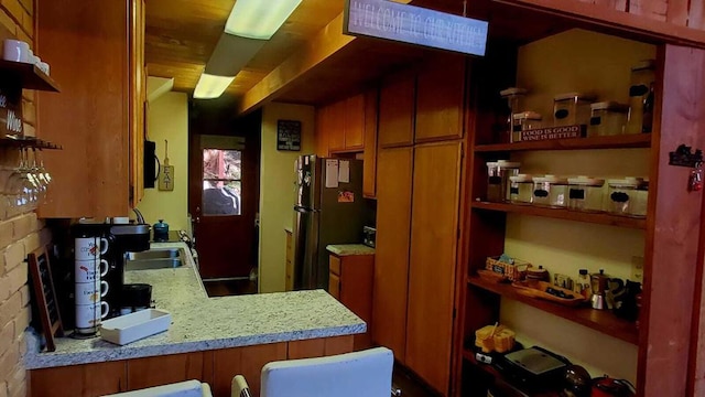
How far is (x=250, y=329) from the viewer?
175 cm

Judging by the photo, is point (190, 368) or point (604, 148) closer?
point (190, 368)

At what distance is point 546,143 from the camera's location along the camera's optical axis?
2.29m

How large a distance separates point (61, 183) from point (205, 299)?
34.9 inches

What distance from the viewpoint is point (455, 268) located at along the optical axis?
2912 mm

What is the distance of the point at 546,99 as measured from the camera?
2.63m

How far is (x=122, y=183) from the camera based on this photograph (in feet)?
5.16

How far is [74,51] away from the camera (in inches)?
58.7

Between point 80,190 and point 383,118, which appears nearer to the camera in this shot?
point 80,190

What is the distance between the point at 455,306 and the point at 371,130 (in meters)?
1.89

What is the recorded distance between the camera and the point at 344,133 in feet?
15.8

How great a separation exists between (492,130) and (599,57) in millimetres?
738

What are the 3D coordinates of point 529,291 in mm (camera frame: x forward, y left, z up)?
(2422, -955, -503)

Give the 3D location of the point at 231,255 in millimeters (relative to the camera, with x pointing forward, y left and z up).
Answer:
(6504, 1749, -823)

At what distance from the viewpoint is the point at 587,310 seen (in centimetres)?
220

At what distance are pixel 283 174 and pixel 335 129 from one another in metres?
0.99

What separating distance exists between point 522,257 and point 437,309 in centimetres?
68

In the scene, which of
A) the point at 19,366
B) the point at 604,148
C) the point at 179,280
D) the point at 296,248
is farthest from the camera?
the point at 296,248

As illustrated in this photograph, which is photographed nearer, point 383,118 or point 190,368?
point 190,368

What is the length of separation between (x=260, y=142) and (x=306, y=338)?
4640mm

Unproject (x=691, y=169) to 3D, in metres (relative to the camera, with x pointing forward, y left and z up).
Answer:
(1.85, -1.40, 0.12)

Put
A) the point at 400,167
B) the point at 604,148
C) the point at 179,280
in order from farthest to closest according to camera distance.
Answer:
the point at 400,167
the point at 179,280
the point at 604,148

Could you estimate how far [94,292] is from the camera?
1.63 meters
